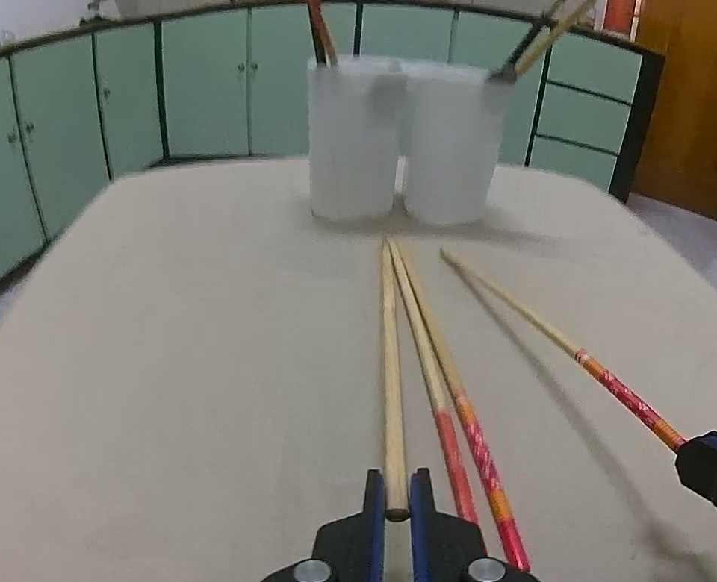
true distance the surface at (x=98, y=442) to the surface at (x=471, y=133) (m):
0.306
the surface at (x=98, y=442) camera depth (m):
0.176
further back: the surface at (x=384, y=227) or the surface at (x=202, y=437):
surface at (x=384, y=227)
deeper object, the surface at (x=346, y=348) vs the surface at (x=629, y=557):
surface at (x=346, y=348)
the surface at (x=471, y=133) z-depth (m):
0.317
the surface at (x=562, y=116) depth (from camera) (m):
1.597
